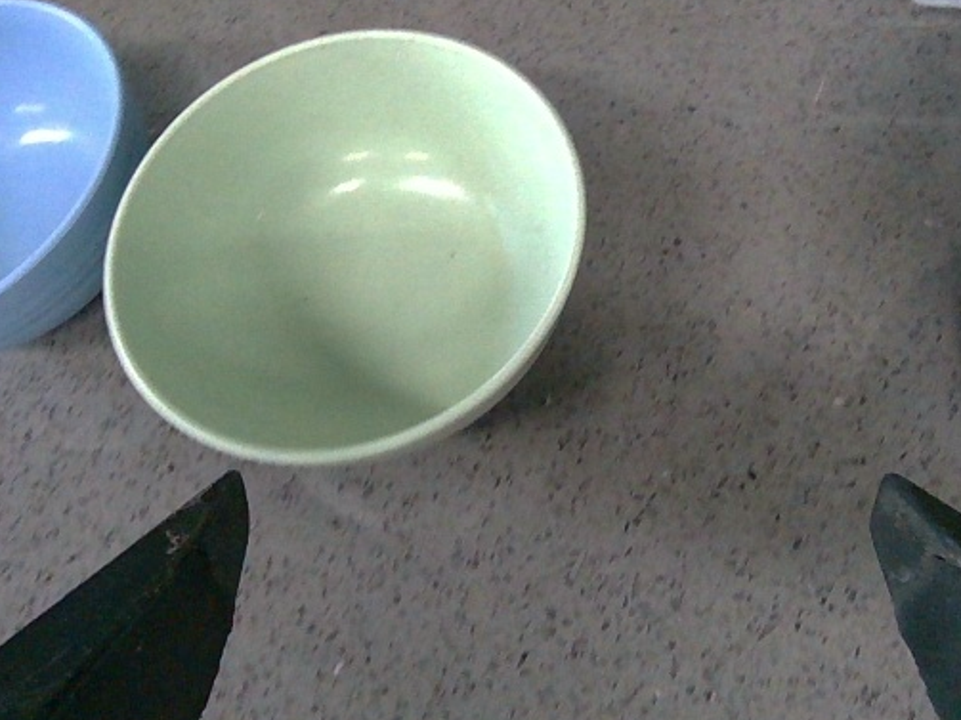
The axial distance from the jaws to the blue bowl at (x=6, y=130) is 0.22 m.
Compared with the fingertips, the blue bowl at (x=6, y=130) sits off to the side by 0.19 m left.
